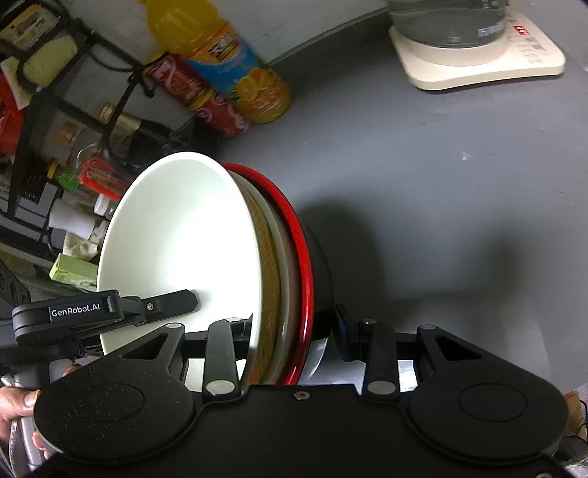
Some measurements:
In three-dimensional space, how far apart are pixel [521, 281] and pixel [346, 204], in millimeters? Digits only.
188
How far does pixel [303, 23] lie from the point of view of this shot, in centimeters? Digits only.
30.6
